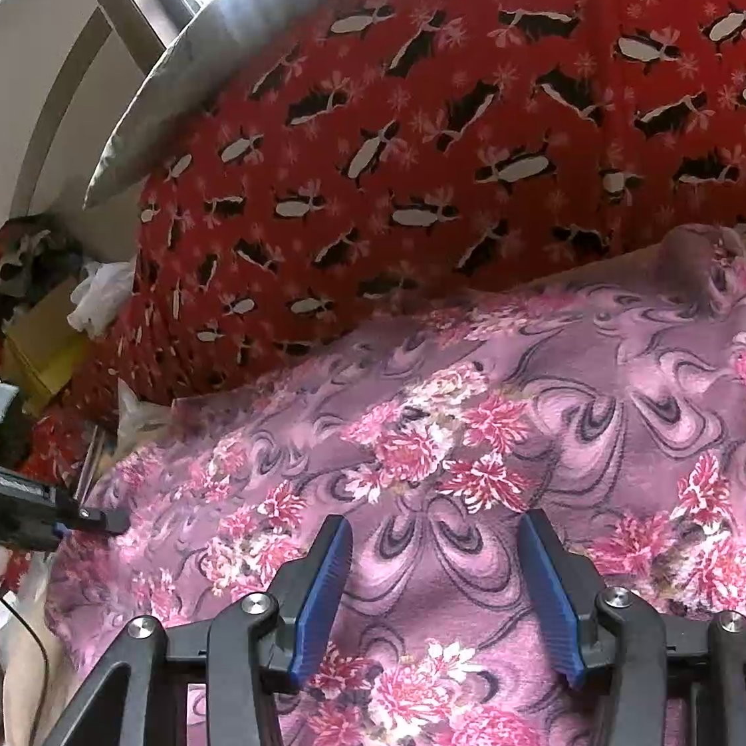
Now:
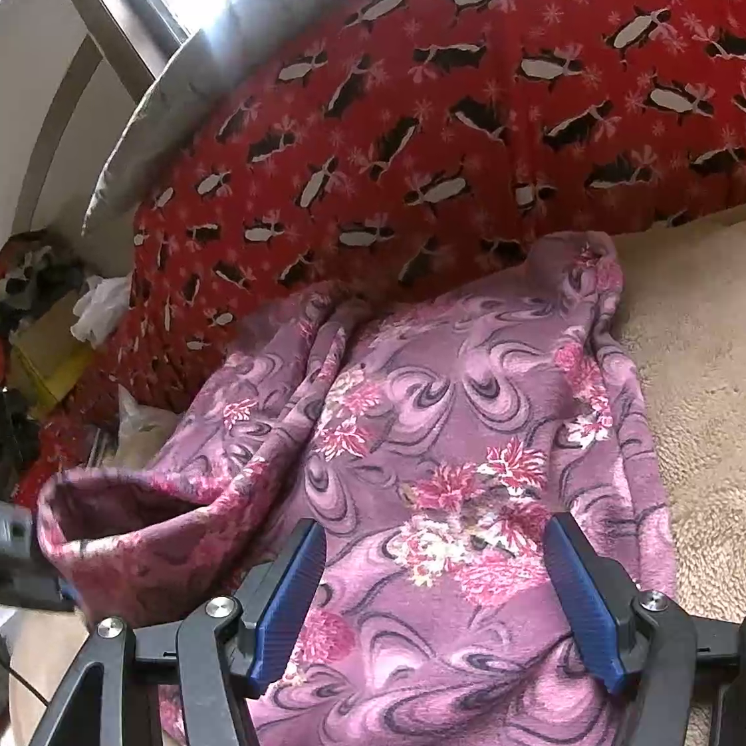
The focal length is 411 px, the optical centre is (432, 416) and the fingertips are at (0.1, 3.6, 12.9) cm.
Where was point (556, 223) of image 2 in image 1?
[641, 216]
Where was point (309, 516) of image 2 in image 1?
[447, 582]
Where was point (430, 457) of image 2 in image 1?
[609, 507]
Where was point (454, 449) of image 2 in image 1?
[639, 495]
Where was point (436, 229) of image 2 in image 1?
[508, 212]
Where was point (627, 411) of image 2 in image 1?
out of view
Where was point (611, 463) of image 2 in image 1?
out of view
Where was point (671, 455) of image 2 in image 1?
out of view
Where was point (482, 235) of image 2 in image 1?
[558, 223]
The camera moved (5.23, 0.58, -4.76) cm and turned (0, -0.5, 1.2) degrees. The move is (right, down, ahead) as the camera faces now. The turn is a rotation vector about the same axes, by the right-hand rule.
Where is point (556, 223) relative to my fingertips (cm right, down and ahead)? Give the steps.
Same point in image 1: (641, 216)
Lens distortion: too large to triangulate
Depth by eye ~ 28.6 cm
Right of the camera ~ 9.8 cm
Down from the camera ~ -15.2 cm
From the fingertips = (right, down, depth) - fingertips = (9.8, -15.2, 28.6) - (0.1, 3.6, 12.9) = (9.7, -18.8, 15.7) cm
If I closed now, would that point be between the fingertips? no
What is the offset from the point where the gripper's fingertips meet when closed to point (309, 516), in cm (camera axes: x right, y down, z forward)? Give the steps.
Same point in image 1: (447, 582)
Lens distortion: small
Without the rotation = (447, 582) rotated by (0, 0.5, -1.2) degrees = (454, 582)
Disparity in x = 454 - 309 = 145 px
Pixels from centre = 454 - 432 = 22 px
Depth = (focal length * move right - pixels from centre * move ahead) / disparity = (411 * 5.23 - 22 * (-4.76)) / 145 = (2149.53 - (-104.72)) / 145 = 2254.25 / 145 = 15.5 cm
Right of the camera ~ -4.9 cm
Down from the camera ~ 4.0 cm
From the fingertips = (right, down, depth) - fingertips = (-4.9, 4.0, 15.5) - (0.1, 3.6, 12.9) = (-5.0, 0.4, 2.6) cm
If I closed now, would that point be between the fingertips? no
